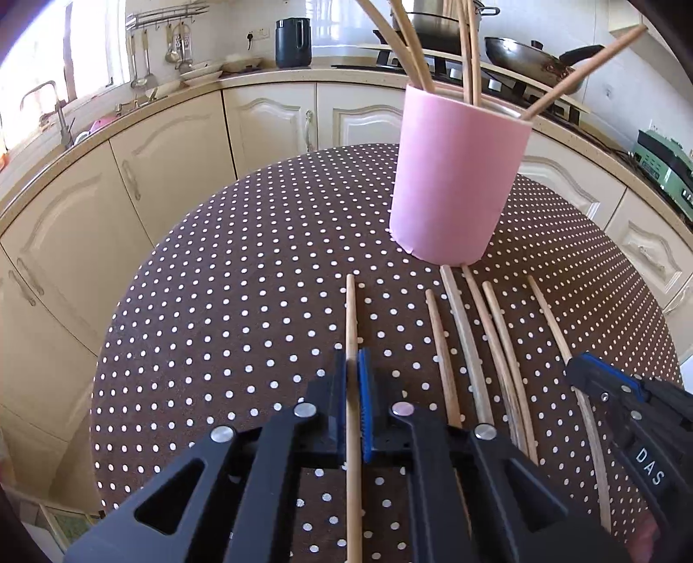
### Estimate how far from the lens the point at <164, 167> is.
Roughly 63.4 centimetres.

### Say the depth of the point at <169, 140>.
Roughly 60.0 centimetres.

### Give me the depth of the point at <153, 298>.
Roughly 15.2 centimetres.

### If I'm looking through this camera, how far away is the point at <311, 347>?
Roughly 13.8 centimetres.

### Need depth of the point at <155, 155> from the camera.
Roughly 58.1 centimetres.

### What distance is there between the point at <164, 167> and the point at <311, 347>?
Roughly 86.4 centimetres.

